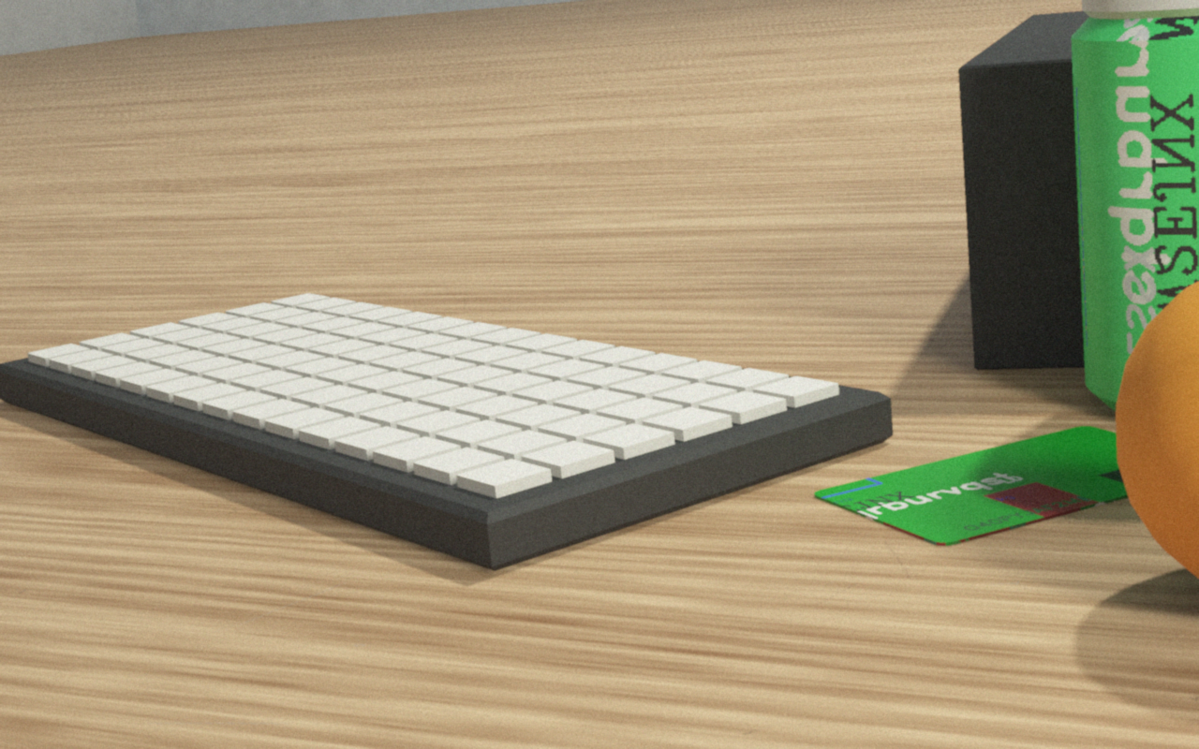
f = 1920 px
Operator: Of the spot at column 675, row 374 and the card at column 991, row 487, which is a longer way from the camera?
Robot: Depth comparison of the spot at column 675, row 374 and the card at column 991, row 487: the farther is the spot at column 675, row 374.
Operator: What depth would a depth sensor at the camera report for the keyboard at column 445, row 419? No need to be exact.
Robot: Seen from the camera, the keyboard at column 445, row 419 lies at a depth of 51 cm.
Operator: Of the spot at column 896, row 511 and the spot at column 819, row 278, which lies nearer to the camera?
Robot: Of the spot at column 896, row 511 and the spot at column 819, row 278, the one in front from the camera's view is the spot at column 896, row 511.
